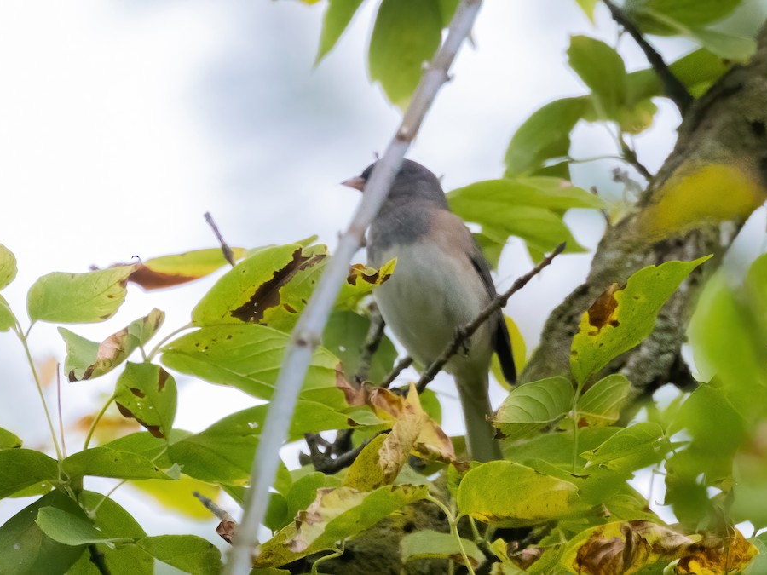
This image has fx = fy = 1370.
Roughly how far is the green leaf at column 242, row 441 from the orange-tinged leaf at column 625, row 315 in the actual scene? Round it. About 17 centimeters
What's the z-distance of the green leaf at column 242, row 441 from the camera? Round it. About 59 centimeters
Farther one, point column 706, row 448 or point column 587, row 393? Point column 587, row 393
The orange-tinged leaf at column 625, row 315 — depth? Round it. About 58 centimeters
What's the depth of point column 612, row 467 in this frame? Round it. About 57 centimeters
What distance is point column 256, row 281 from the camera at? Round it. About 60 centimeters
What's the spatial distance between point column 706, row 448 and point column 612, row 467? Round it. About 19 centimeters
